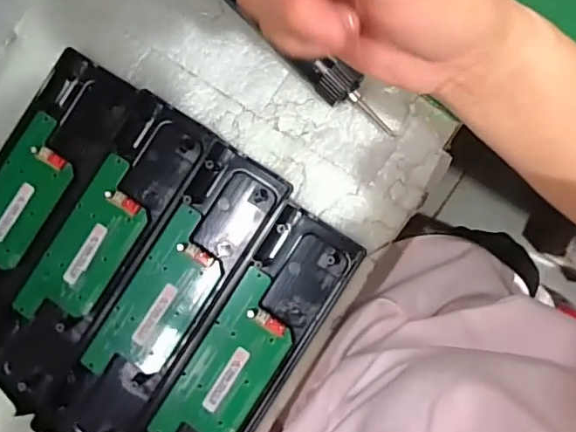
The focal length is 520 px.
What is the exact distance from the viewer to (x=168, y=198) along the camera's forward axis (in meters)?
0.394

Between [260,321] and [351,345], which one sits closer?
[260,321]

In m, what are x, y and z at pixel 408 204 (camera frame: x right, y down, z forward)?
(0.088, -0.010, 0.388)

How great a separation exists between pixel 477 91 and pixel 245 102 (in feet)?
0.688

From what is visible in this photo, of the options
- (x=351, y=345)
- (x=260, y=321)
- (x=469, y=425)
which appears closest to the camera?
(x=469, y=425)

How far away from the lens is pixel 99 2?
1.305 feet

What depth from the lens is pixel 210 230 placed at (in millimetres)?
389

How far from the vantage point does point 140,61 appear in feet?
1.325

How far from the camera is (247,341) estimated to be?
1.256ft

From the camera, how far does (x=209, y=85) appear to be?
39.6cm

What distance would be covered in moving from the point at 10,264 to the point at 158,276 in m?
0.115

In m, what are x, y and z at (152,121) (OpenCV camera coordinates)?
(-0.106, -0.074, 0.396)

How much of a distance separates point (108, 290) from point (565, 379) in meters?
0.299

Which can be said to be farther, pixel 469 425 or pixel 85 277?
pixel 85 277

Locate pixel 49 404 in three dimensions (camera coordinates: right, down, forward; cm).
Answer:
(-17.6, 13.7, 39.1)

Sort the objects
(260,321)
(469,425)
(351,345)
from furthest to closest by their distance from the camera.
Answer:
(351,345)
(260,321)
(469,425)

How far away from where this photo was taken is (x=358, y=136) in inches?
15.39

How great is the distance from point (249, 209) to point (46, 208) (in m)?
0.158

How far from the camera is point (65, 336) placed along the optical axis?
1.289 feet

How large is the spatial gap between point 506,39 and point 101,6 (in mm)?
323

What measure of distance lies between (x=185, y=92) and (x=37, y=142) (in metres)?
0.122

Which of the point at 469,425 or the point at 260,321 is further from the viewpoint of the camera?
the point at 260,321

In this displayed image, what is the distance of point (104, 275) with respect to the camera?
392mm
